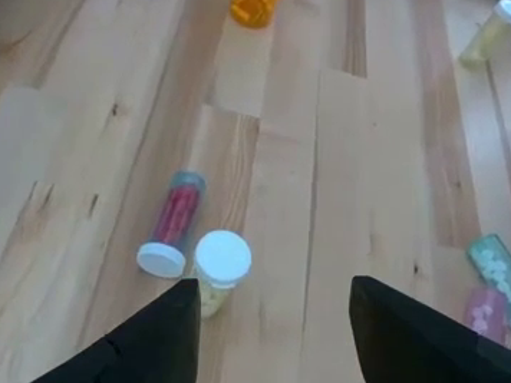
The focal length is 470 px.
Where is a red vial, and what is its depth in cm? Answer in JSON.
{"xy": [160, 257], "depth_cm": 25.2}
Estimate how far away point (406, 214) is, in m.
0.336
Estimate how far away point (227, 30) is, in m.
0.392
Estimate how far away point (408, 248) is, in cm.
32.0
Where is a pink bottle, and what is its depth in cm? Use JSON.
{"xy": [484, 313], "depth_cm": 29.6}
